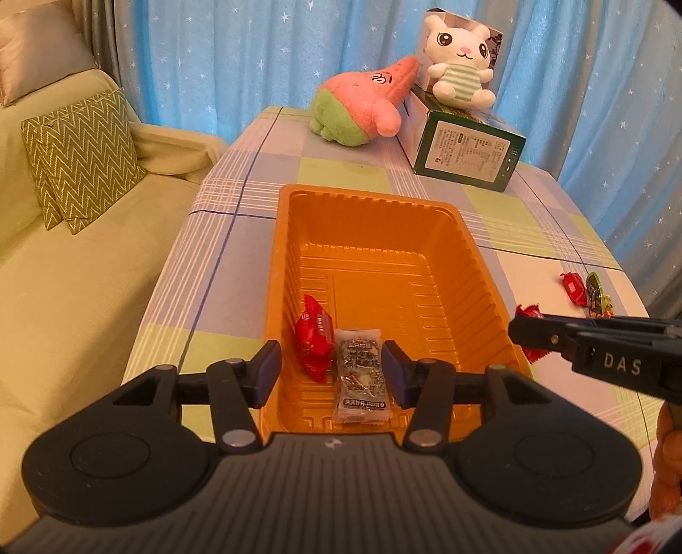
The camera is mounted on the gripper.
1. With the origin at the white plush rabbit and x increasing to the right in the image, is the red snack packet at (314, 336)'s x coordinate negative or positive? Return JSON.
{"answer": "negative"}
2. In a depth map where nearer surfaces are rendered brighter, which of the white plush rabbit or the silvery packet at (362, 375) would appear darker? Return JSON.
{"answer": "the white plush rabbit"}
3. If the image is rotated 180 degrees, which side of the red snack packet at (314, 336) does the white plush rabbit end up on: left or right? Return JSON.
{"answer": "left"}
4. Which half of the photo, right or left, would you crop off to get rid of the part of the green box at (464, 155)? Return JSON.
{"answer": "right"}
